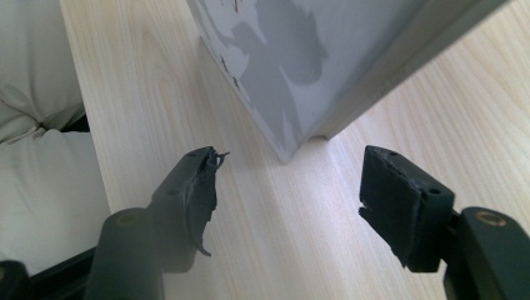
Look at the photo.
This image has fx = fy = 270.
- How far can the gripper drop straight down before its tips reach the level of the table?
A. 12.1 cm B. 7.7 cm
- A.
